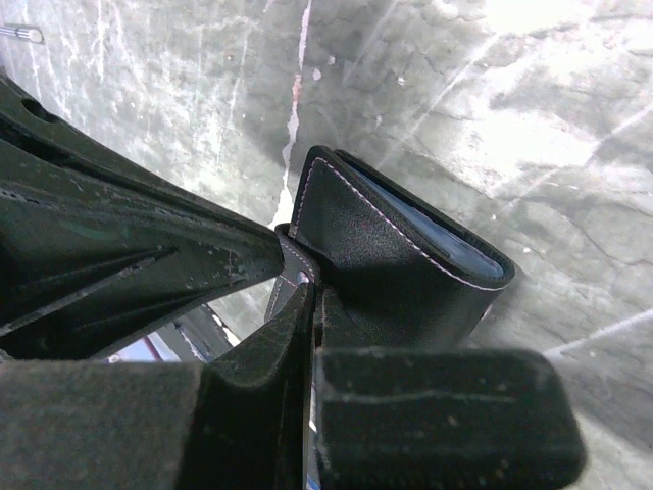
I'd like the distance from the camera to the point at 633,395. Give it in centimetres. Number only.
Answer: 10.6
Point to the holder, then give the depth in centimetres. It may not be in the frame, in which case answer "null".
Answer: 397,255, 11.9 centimetres
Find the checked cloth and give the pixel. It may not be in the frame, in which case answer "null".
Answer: null
